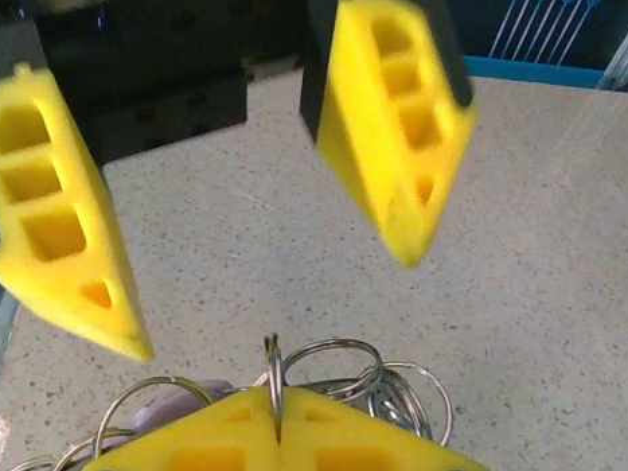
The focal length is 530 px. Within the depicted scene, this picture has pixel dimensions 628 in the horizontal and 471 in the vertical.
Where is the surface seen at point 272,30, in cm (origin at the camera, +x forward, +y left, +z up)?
(15.0, 1.2, 5.9)

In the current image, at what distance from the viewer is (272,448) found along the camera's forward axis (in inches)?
2.76

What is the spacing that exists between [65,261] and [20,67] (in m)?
0.04

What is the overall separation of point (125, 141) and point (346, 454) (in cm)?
12.2

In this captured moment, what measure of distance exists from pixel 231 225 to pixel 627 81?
679 mm

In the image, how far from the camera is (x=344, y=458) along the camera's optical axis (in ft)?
0.24

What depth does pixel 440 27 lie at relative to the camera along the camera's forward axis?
128 mm

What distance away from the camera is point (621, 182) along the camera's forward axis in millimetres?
575

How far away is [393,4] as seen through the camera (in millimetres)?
126

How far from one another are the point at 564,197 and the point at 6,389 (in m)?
0.50

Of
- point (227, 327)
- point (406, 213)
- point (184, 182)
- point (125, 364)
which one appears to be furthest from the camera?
point (184, 182)

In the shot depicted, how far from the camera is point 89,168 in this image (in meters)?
0.11

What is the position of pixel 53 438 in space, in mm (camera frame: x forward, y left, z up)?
(274, 140, -109)

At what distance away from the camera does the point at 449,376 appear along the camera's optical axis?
1.174 ft

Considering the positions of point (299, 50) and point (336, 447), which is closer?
point (336, 447)

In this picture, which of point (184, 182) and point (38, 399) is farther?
point (184, 182)

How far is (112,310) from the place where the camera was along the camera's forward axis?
10.1cm

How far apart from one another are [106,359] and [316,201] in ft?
0.72

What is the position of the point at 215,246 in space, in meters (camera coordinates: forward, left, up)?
(0.395, 0.075, -0.009)

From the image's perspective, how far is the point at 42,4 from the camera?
0.12 m

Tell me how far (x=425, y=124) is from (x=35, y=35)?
3.60 inches

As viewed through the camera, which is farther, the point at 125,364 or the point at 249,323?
the point at 249,323

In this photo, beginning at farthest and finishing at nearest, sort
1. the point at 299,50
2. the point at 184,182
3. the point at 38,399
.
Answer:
the point at 184,182
the point at 38,399
the point at 299,50
